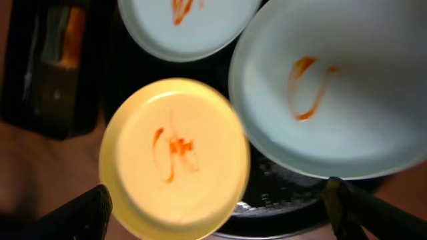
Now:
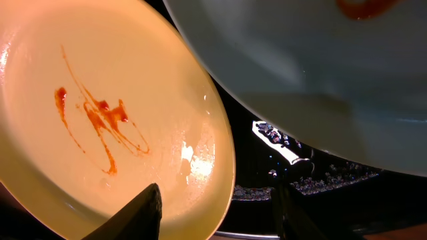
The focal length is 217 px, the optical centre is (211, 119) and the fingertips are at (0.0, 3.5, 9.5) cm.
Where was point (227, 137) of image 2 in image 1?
[243, 172]
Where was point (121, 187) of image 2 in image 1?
[168, 192]
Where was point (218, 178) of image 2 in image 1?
[230, 196]
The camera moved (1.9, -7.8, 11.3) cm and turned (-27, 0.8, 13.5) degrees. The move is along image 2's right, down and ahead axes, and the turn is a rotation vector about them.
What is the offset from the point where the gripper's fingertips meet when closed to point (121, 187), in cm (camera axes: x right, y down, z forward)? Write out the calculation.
Same point in image 1: (168, 192)
Lens distortion: small
Corrected for the turn = (168, 192) rotated by (27, -0.8, -13.5) degrees = (173, 96)
Parallax in y = 96 - 187 = -91 px
Pixels from centre = 96 - 119 = -23 px
Depth = (focal length · move down - pixels from centre · move ahead) / parallax = (217 · (-7.8) - (-23) · 11.3) / (-91) = (-1692.6 - (-259.9)) / (-91) = -1432.7 / (-91) = 15.7 cm
Right of the camera = (x - centre x) · depth / focal length = (121 - 211) · 15.7 / 217 = -6.5 cm
Down from the camera = (y - centre y) · depth / focal length = (187 - 119) · 15.7 / 217 = 4.9 cm
Offset = (right, down, depth) - fingertips = (-6.5, 4.9, 15.7) - (0.0, 3.5, 9.5) = (-6.5, 1.4, 6.2) cm
Between the fingers? no
